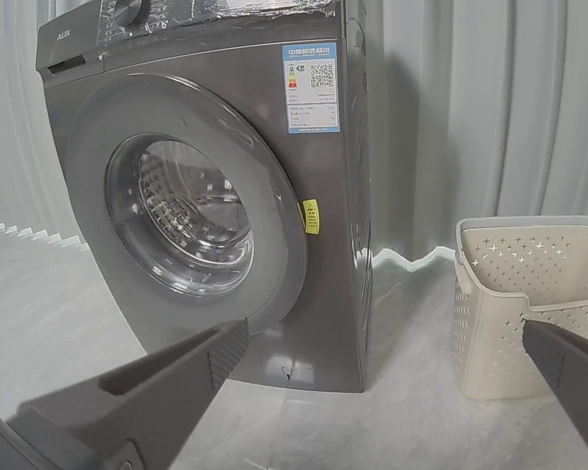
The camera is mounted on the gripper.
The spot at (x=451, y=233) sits 98 cm from the camera.
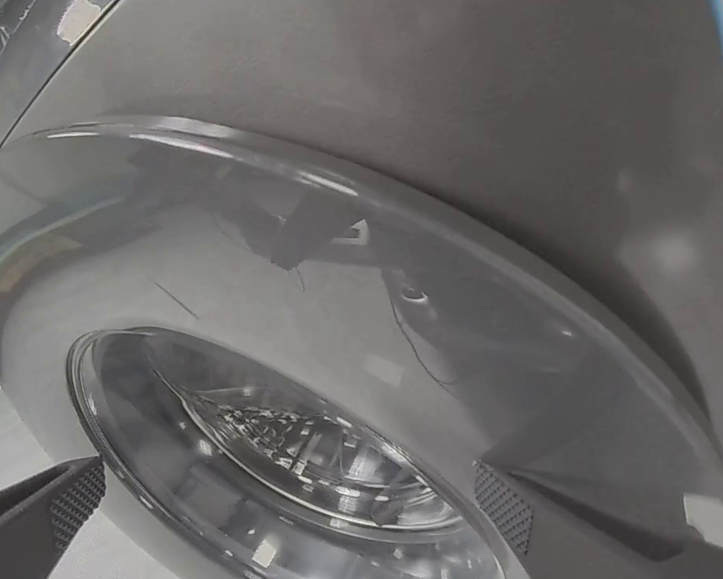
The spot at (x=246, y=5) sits 7 cm from the camera.
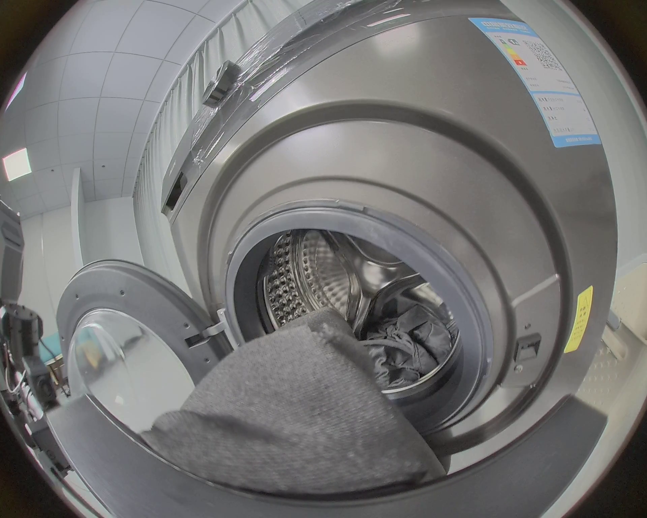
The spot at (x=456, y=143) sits 8 cm from the camera.
